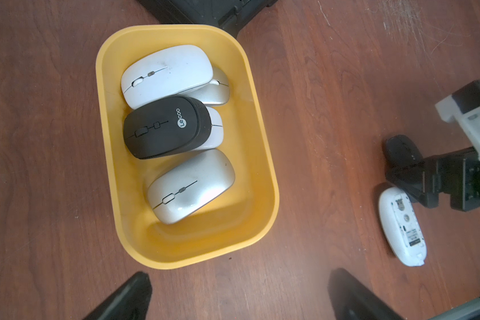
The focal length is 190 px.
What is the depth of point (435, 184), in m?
0.27
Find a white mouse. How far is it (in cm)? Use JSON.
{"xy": [403, 228], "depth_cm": 29.0}
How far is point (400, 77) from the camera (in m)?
0.38
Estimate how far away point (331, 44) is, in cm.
35.9
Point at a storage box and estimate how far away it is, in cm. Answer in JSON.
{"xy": [262, 140], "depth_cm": 22.3}
